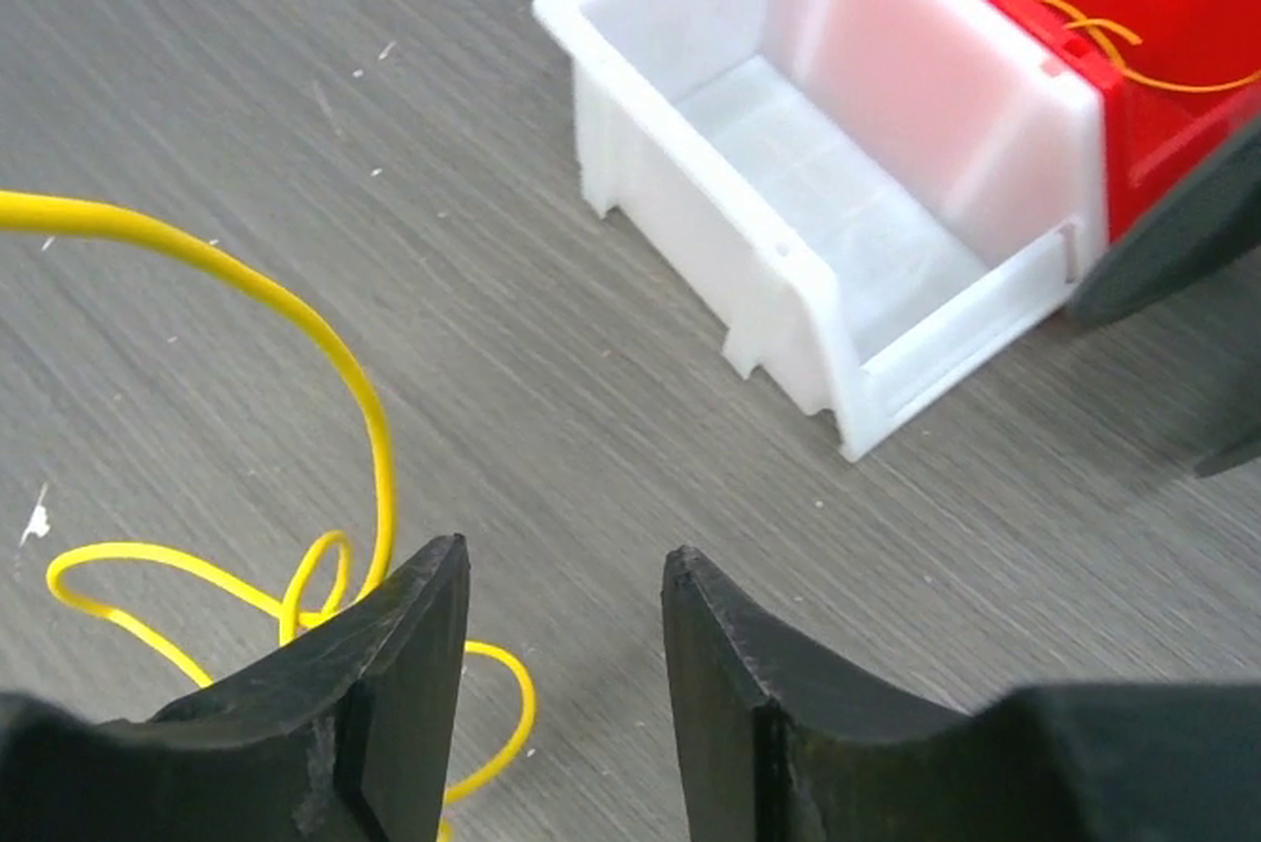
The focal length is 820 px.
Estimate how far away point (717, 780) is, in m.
0.09
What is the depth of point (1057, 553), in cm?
28.5
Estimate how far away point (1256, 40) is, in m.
0.31
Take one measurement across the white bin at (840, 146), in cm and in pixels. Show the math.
True size ≈ 16.0 cm
Edges: (641, 229), (1105, 229)
Size in the image = 1105 - 641 = 464 px
